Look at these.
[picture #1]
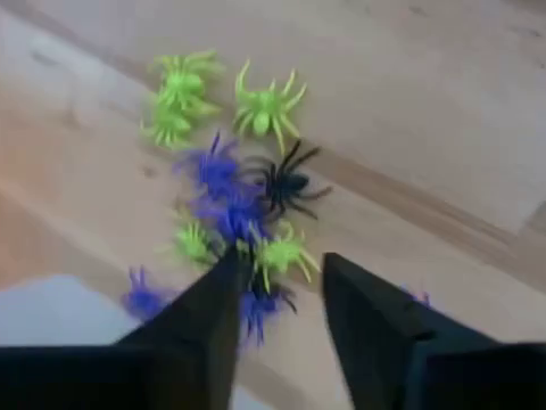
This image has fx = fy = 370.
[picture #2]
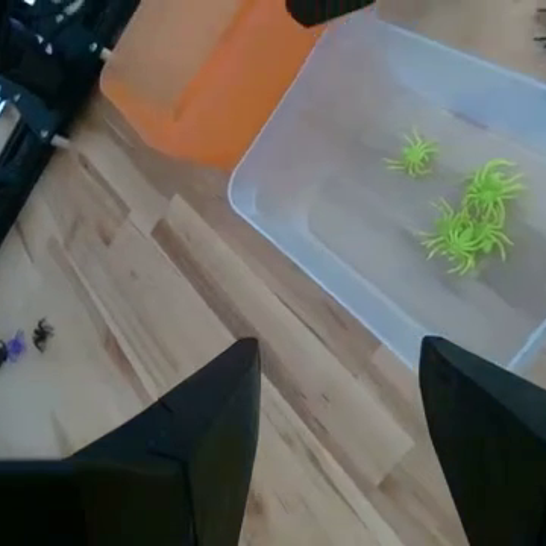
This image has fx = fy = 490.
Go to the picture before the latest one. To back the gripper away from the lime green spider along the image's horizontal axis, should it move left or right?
Right.

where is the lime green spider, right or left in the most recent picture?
Right.

